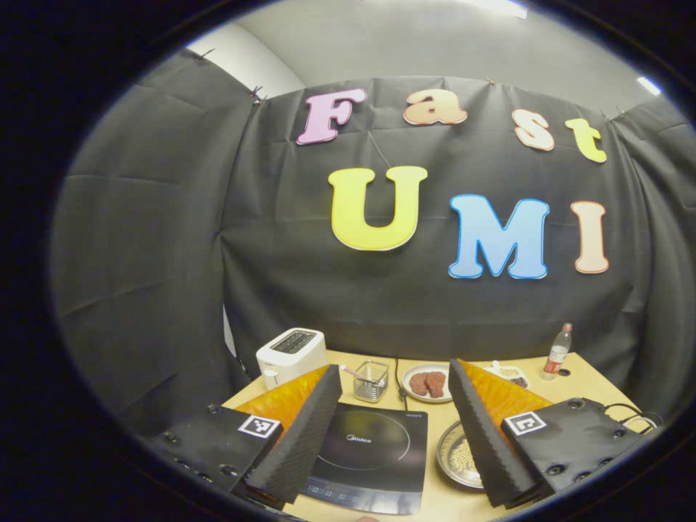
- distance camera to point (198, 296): 0.806m
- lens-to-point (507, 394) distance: 0.077m
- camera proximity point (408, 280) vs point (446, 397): point (446, 397)
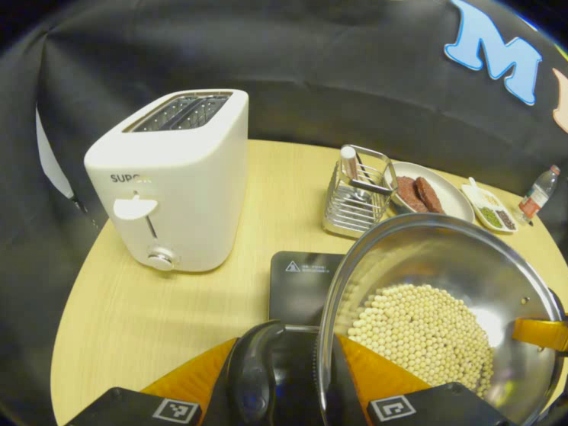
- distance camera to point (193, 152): 0.156m
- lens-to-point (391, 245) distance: 0.194m
